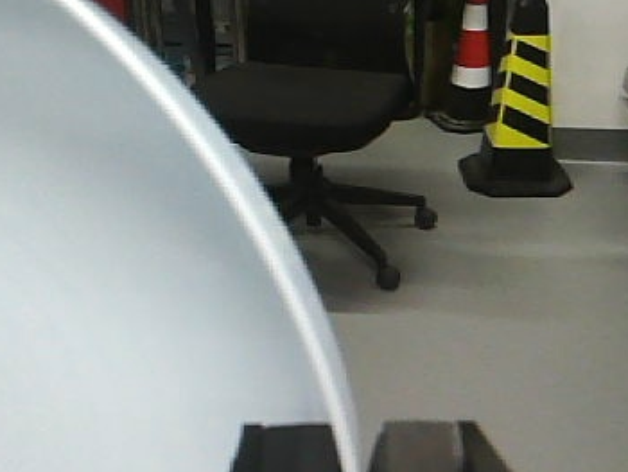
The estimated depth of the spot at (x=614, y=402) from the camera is 1.796 m.
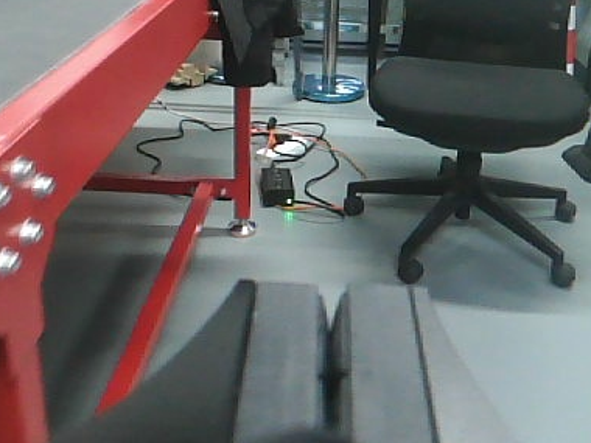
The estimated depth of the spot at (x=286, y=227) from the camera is 2.090 m.
